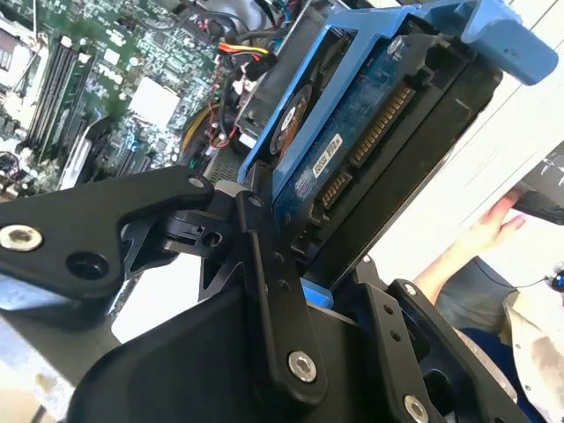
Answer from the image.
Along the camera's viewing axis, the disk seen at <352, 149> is 10.4 cm out.
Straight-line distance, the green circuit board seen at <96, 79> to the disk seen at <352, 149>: 39.6 cm.
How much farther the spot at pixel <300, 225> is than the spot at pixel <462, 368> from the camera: 2.1 cm.
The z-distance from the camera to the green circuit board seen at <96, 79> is 39.7 cm.
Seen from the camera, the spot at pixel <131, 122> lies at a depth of 42.0 cm.
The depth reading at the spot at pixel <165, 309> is 36.3 cm.
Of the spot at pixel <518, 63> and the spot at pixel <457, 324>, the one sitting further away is the spot at pixel <457, 324>.
